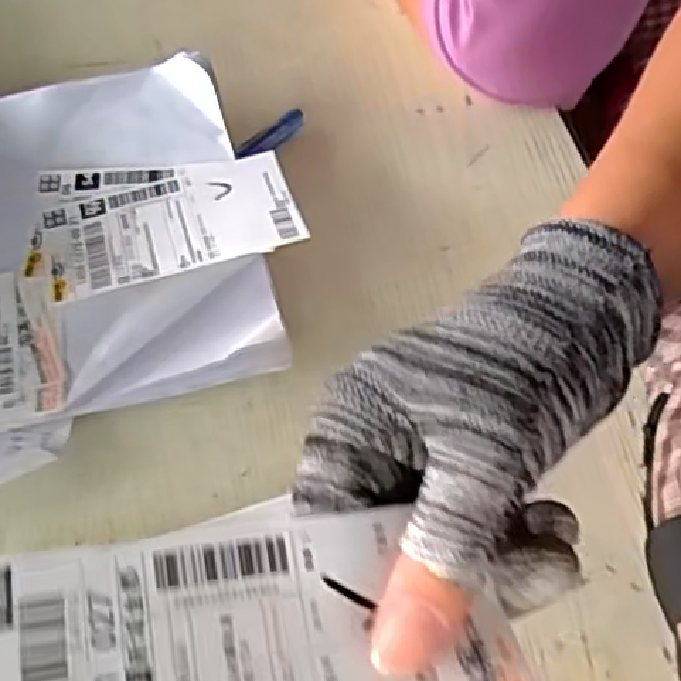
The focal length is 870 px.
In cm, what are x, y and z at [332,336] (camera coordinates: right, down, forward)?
(-0.5, -0.2, 43.3)

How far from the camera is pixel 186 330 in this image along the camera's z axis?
41.0 cm

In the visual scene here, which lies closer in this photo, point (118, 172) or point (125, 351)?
point (125, 351)

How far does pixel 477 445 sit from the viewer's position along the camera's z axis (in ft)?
0.716

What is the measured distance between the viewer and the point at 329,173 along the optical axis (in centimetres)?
48.5

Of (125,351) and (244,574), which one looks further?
(125,351)

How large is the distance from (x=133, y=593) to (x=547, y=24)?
0.387 m

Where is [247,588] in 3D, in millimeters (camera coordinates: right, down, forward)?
(-23, 60, 218)

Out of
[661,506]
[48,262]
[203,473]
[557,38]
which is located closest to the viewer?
[661,506]

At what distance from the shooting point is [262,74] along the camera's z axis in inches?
20.55

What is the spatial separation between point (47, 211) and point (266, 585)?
29.7 cm

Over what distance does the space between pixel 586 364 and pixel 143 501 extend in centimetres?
21.3

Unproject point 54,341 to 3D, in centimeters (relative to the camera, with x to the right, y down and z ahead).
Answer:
(-13.6, 0.1, 40.8)

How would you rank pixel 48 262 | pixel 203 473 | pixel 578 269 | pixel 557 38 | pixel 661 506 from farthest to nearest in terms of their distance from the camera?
pixel 557 38 > pixel 48 262 > pixel 203 473 > pixel 661 506 > pixel 578 269

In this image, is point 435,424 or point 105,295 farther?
point 105,295

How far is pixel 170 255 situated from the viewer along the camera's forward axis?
0.426 metres

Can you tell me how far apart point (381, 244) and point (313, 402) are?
0.100m

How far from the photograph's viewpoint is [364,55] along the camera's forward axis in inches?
21.45

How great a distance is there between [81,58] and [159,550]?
0.404m

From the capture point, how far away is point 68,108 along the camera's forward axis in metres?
0.473

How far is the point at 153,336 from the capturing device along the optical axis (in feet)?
1.337

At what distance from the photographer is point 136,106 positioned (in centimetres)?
47.9

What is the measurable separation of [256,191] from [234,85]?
9.6cm
